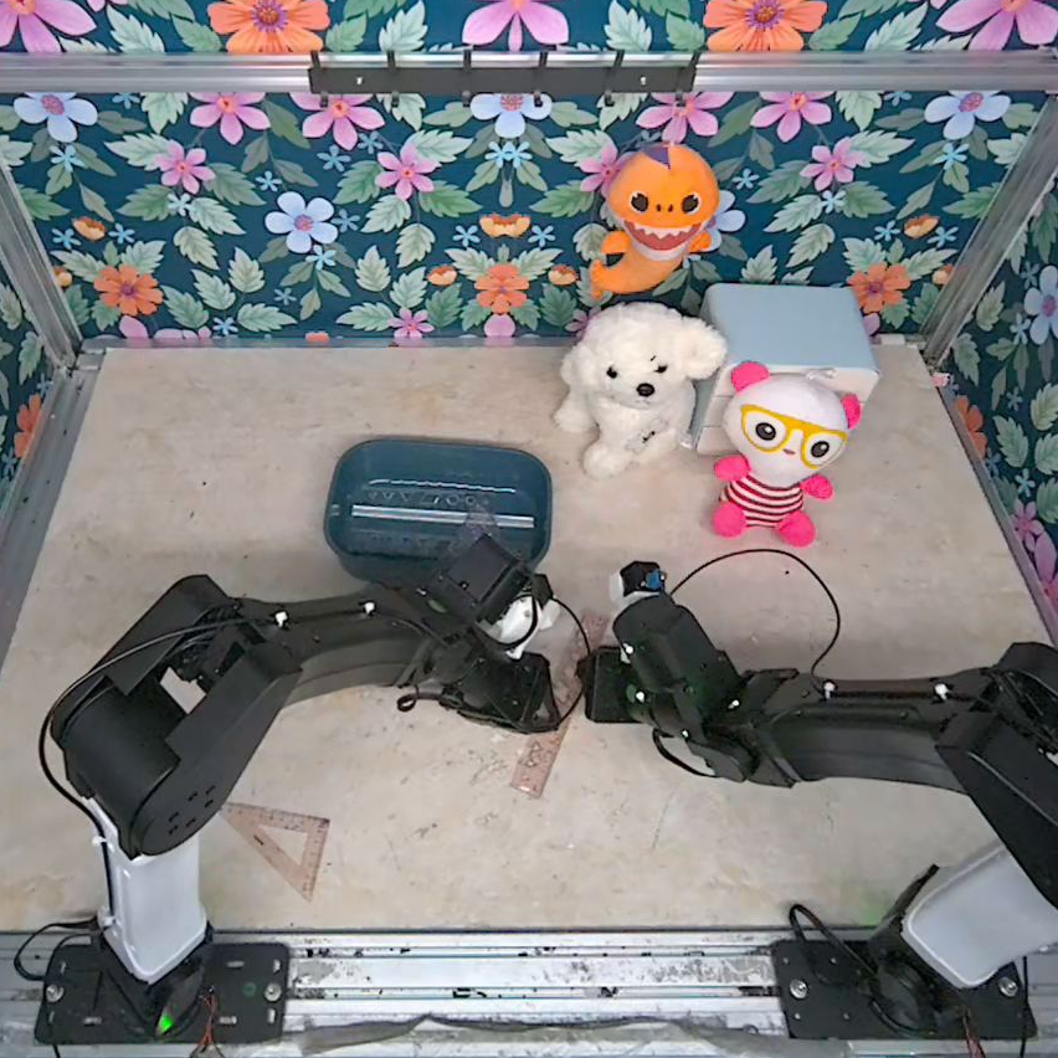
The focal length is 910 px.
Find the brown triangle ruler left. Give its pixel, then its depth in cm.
(251, 821), 84.7 cm
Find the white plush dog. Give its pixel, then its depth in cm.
(631, 371), 96.7 cm
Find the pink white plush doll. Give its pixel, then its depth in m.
(789, 434), 0.943 m
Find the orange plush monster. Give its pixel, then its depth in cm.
(664, 199), 98.6 cm
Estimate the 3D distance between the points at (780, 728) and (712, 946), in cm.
28.2
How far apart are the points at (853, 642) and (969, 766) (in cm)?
51.3
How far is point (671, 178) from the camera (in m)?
0.97
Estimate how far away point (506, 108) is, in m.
1.01
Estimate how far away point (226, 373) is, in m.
1.22
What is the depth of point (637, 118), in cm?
101.9
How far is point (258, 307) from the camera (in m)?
1.22
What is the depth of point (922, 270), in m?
1.19
